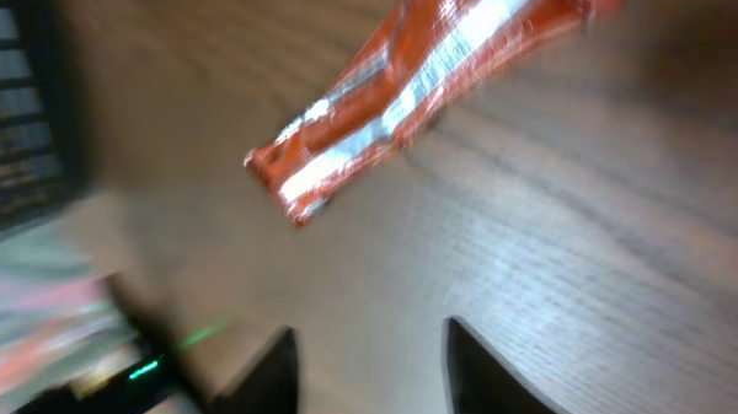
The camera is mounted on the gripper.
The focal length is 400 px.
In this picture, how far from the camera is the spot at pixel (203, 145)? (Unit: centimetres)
28.6 centimetres
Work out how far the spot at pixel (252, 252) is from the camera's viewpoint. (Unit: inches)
11.4 inches
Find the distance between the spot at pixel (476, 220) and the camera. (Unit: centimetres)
16.5 centimetres
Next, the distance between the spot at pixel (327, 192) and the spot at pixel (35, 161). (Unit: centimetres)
41.4 centimetres
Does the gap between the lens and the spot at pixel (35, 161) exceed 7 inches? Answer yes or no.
Yes
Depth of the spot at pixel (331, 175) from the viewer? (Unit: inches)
7.3 inches
